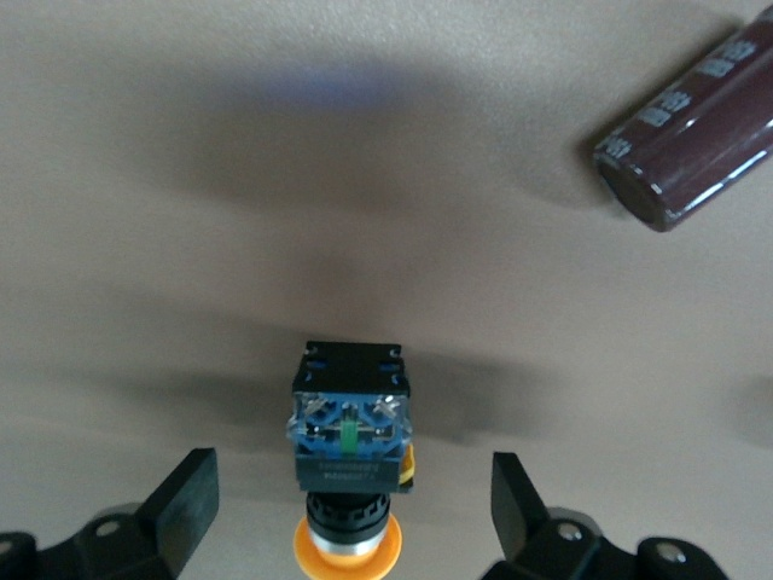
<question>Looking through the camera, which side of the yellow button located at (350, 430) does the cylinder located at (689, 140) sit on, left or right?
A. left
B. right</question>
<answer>B</answer>
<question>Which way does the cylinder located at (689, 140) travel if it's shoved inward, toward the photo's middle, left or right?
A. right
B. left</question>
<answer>B</answer>
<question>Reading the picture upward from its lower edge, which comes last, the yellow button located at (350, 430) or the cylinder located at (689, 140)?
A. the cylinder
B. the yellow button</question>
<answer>A</answer>
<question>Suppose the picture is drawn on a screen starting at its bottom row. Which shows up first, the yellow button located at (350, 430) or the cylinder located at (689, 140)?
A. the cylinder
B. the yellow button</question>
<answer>B</answer>
